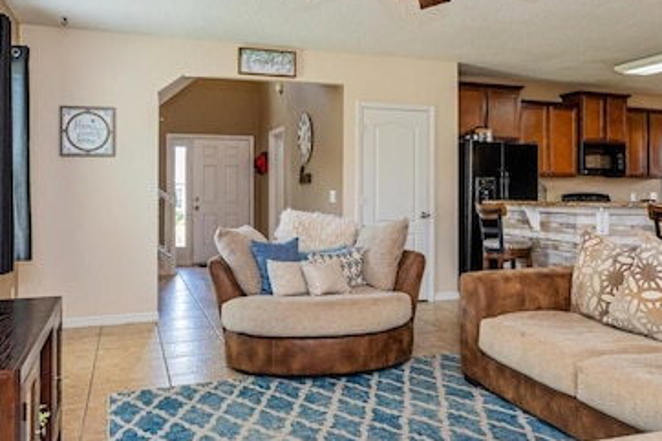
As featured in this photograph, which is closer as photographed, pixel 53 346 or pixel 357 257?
pixel 53 346

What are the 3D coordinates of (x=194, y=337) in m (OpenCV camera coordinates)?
(-1.01, 0.88, 4.90)

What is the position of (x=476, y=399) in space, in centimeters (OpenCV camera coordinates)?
(75, 92, 324)

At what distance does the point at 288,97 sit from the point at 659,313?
6270 mm

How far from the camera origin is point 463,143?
6585 millimetres

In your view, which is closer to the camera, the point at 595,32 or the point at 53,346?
the point at 53,346

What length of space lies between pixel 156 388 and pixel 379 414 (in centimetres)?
131

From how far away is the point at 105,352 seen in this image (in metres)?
4.53

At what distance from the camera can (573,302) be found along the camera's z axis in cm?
336

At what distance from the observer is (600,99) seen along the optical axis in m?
7.68

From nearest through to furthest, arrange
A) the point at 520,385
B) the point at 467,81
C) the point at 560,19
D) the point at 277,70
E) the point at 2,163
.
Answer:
the point at 520,385, the point at 2,163, the point at 560,19, the point at 277,70, the point at 467,81

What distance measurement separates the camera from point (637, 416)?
2189 mm

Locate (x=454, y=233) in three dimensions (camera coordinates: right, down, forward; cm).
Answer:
(130, 13, 661)

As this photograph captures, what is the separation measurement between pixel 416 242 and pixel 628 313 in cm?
366

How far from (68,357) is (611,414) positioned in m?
3.47

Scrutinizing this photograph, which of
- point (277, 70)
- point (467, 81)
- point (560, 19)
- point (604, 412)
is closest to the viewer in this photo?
point (604, 412)

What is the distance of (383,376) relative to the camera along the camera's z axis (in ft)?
12.3

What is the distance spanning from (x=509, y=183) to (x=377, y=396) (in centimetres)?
391

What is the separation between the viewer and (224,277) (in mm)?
3968

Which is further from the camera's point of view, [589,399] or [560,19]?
[560,19]

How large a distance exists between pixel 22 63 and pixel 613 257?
379 centimetres

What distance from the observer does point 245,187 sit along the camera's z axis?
1025 cm

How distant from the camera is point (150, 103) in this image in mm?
5571
